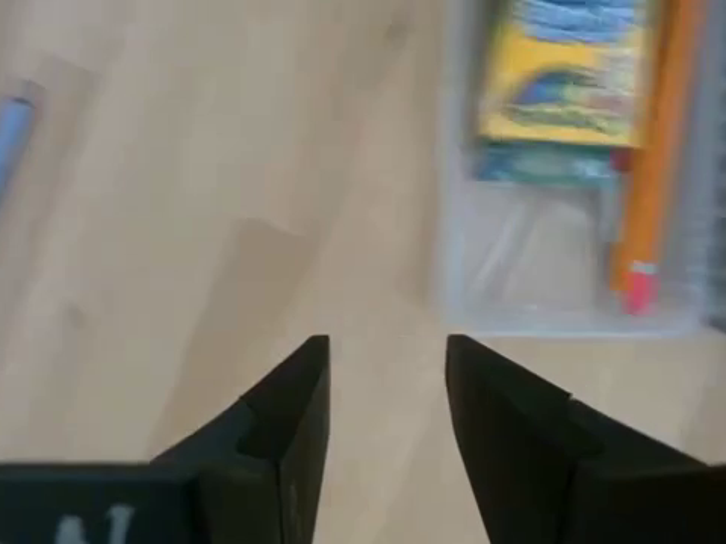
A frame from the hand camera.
If a box is put right beside the grey pen at (8, 133) on its left-hand side in the picture, is it horizontally closer to the orange pencil at (634, 280) than the grey pen at (8, 133) is?

no

Going by the picture, should the grey pen at (8, 133) be shifted left or right to make it less off-centre?

right

To retreat from the orange pencil at (634, 280), should a gripper at the image's centre head right or left in the picture?

left

